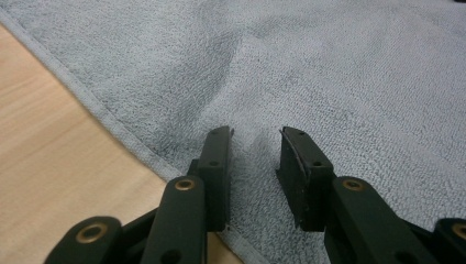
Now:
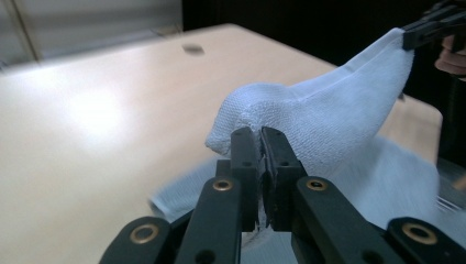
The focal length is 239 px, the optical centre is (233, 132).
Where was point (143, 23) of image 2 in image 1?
out of view
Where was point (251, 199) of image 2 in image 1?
on the gripper
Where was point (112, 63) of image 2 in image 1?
out of view
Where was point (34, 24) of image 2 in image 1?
out of view
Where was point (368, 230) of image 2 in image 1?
on the gripper
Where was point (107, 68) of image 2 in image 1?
out of view
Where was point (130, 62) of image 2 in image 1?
out of view
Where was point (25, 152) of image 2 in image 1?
out of view
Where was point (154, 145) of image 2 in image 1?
out of view
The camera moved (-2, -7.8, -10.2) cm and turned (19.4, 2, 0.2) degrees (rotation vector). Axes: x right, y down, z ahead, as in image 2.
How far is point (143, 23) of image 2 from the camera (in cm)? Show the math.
Match in image 1: out of view, so can't triangulate
Depth by eye: about 173.2 cm
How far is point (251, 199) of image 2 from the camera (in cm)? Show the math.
Match in image 1: it moves with the camera, so can't triangulate
Depth by eye: about 7.9 cm
